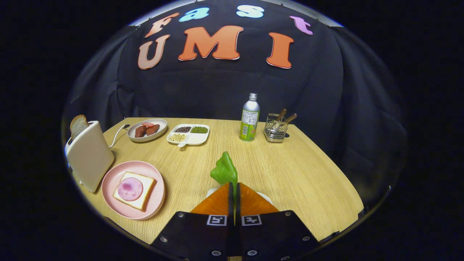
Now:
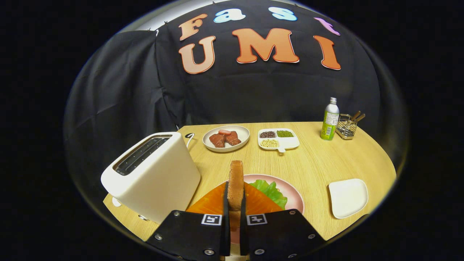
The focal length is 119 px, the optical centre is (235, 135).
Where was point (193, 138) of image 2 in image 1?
[126, 128]
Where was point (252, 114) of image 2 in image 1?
[184, 109]
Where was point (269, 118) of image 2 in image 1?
[202, 115]
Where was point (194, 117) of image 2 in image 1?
[140, 110]
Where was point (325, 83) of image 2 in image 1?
[267, 82]
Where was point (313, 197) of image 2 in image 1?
[187, 196]
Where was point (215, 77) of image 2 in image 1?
[159, 73]
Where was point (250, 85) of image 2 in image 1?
[185, 81]
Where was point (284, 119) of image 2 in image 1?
[216, 117]
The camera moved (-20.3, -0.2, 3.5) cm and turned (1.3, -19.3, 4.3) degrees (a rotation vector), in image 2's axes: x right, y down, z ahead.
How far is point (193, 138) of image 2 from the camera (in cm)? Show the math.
Same point in image 1: (126, 128)
Lens distortion: too large to triangulate
Estimated depth ≈ 59.0 cm
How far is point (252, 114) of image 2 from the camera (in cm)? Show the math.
Same point in image 1: (184, 109)
Lens distortion: too large to triangulate
Estimated depth ≈ 77.7 cm
